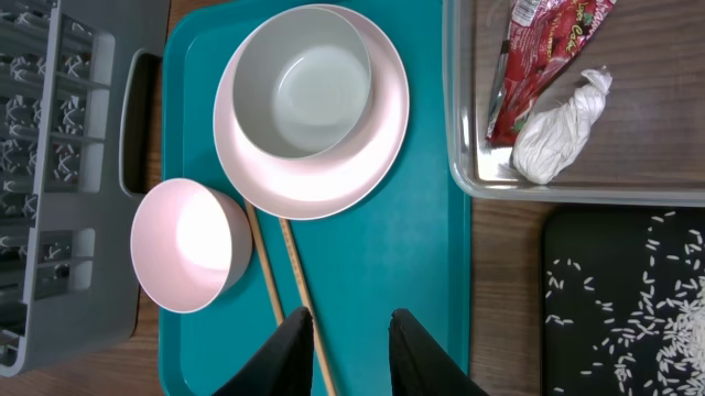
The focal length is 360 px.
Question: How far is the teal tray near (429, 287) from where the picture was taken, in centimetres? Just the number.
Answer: 28.8

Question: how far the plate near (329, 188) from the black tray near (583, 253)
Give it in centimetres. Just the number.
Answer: 19.9

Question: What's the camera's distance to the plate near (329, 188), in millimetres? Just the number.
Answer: 313

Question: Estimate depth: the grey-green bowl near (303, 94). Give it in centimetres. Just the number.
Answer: 32.3

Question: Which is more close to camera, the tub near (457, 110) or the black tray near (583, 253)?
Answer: tub

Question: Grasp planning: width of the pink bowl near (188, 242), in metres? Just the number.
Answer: 0.118

